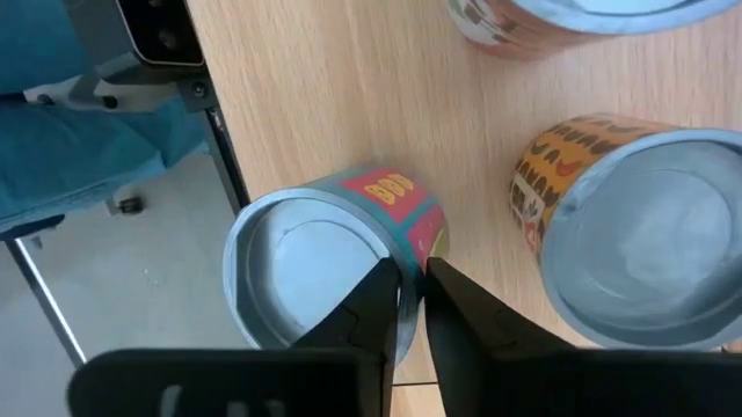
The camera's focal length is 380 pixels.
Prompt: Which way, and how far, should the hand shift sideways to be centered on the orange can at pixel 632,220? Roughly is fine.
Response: 6 centimetres to the right

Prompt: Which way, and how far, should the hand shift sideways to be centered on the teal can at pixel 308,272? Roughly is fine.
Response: 3 centimetres to the left

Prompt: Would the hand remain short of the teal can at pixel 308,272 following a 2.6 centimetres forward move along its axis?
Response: no

